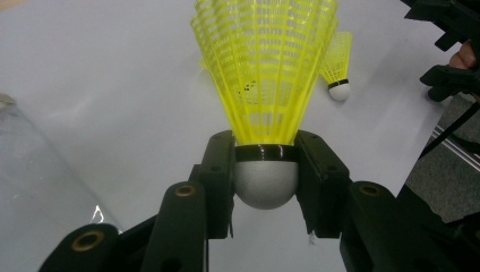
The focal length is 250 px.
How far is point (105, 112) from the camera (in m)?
0.27
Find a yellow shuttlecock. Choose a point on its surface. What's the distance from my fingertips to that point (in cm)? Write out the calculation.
Where the fingertips would meet: pixel (261, 152), depth ≈ 11.4 cm
Yellow shuttlecock: pixel (334, 66), depth ≈ 31.6 cm
Ahead = object depth − fingertip depth = 31.6 − 11.4 = 20.2 cm
Right of the fingertips ≈ 11.2 cm
Down from the fingertips ≈ -9.8 cm
Total distance = √(ahead² + right² + down²) = √(20.2² + 11.2² + (-9.8)²) = 25.1 cm
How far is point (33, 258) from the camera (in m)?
0.21
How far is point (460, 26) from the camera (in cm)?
28.6
